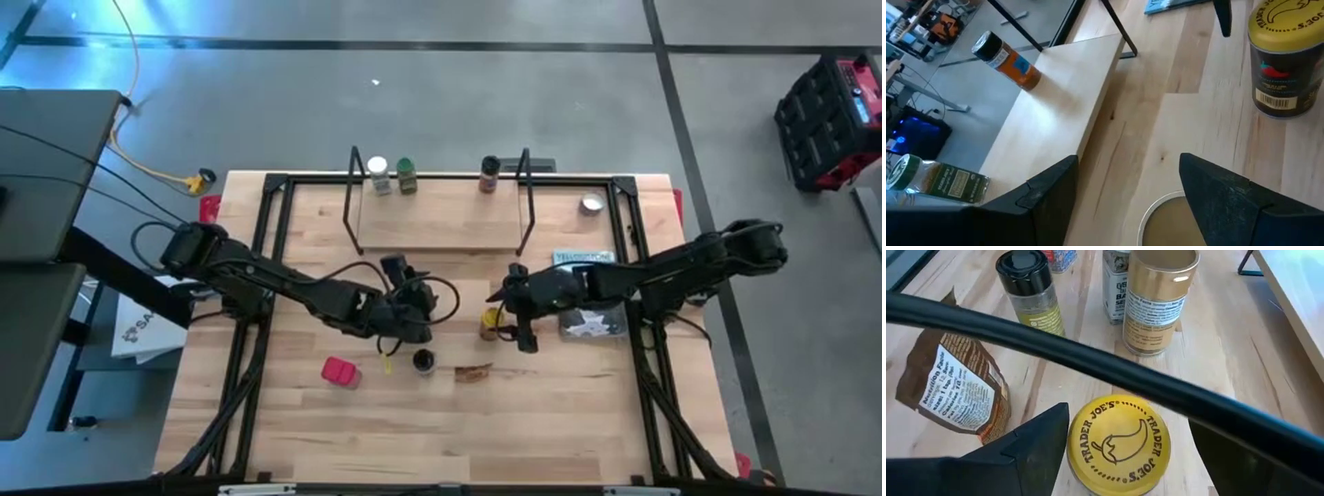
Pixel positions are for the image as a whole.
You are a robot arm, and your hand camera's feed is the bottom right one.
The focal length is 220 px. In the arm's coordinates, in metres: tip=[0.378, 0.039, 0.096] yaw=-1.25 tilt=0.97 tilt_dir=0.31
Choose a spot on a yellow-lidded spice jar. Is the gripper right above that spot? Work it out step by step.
Yellow-lidded spice jar: pixel (1118, 443)
Where the gripper would land: (1130, 412)
Offset right in the image: about -0.006 m
Offset up in the image: about -0.017 m
Image right, in the arm's axes = (cos(yaw), sin(yaw)) = (cos(-1.25), sin(-1.25)) = (0.315, -0.949)
Image up, in the arm's axes = (-sin(yaw), cos(yaw)) = (0.949, 0.315)
Move = offset right * image right + offset up * image up = -0.006 * (0.315, -0.949) + (-0.017) * (0.949, 0.315) = (-0.018, 0.000) m
New position = tip + move = (0.378, 0.039) + (-0.018, 0.000) = (0.360, 0.039) m
Distance to move = sqrt((-0.018)^2 + 0.000^2) = 0.018 m
Lined up (within 0.02 m)? 0.018 < 0.02, so yes
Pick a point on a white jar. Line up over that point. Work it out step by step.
White jar: pixel (1115, 284)
Where the gripper would land: (1130, 412)
Offset right in the image: about -0.003 m
Offset up in the image: about 0.169 m
Image right, in the arm's axes = (cos(yaw), sin(yaw)) = (cos(-1.25), sin(-1.25)) = (0.315, -0.949)
Image up, in the arm's axes = (-sin(yaw), cos(yaw)) = (0.949, 0.315)
Move = offset right * image right + offset up * image up = -0.003 * (0.315, -0.949) + 0.169 * (0.949, 0.315) = (0.159, 0.056) m
New position = tip + move = (0.378, 0.039) + (0.159, 0.056) = (0.537, 0.095) m
Distance to move = sqrt(0.159^2 + 0.056^2) = 0.169 m
Lined up before moving (within 0.02 m)? 0.169 >= 0.02, so no
